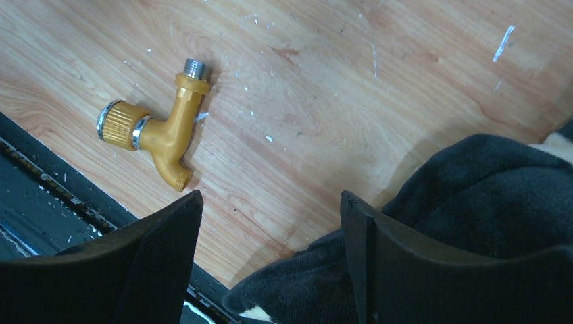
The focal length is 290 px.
To centre the silver threaded fitting in a zoomed-in view, which direction should the view window pan, right or left? Format: JSON
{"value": "left"}
Would it be wrong to say the gripper is to the left of the brass-orange bent spout in the wrist camera image? Format: JSON
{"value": "yes"}
When the brass-orange bent spout is dragged toward the photo's centre, which side of it leads, left or right? Format: JSON
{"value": "right"}
